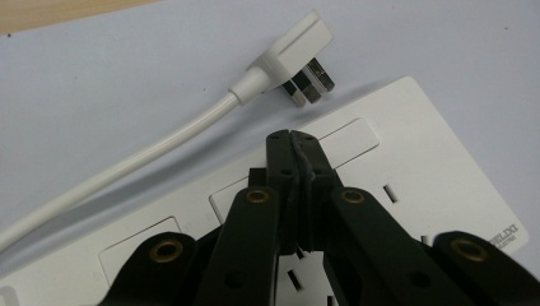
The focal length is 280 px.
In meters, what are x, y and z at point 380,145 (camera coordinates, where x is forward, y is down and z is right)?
(0.117, -0.003, 0.047)

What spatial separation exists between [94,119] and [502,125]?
0.712 feet

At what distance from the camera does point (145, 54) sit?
153mm

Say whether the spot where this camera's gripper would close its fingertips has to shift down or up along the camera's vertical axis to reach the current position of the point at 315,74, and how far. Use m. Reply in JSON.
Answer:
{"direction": "up", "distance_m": 0.042}

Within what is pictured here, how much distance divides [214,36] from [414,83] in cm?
10.9

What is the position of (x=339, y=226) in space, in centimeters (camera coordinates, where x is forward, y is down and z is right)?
(6.9, 1.8, 1.7)

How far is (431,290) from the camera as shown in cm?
4.7

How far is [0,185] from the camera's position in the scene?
12.9 cm

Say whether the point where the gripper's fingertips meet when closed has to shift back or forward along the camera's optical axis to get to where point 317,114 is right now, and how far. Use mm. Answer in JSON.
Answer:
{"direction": "forward", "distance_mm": 36}

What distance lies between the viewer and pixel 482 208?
4.41 inches

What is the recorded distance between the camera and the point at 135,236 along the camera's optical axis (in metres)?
0.102

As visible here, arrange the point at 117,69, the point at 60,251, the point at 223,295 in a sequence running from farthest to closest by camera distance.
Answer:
1. the point at 117,69
2. the point at 60,251
3. the point at 223,295

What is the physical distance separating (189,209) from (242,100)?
0.052 metres

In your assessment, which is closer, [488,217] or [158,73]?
[488,217]

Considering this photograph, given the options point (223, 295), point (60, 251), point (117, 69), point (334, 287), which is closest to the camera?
point (223, 295)

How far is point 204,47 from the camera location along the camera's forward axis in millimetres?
156

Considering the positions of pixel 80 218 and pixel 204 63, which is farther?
pixel 204 63

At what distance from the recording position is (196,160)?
0.137 m

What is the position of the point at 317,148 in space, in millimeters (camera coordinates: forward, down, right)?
(92, -2, 16)

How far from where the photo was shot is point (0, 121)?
0.450 feet

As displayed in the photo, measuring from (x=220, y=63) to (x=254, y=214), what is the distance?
0.111m

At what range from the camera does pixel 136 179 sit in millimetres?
133

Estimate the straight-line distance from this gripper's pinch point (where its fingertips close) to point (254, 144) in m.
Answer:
0.035

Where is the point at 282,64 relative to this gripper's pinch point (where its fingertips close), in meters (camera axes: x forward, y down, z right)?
(0.006, -0.040, -0.005)

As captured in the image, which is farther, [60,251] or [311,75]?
[311,75]

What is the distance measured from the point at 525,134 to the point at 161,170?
19.3 centimetres
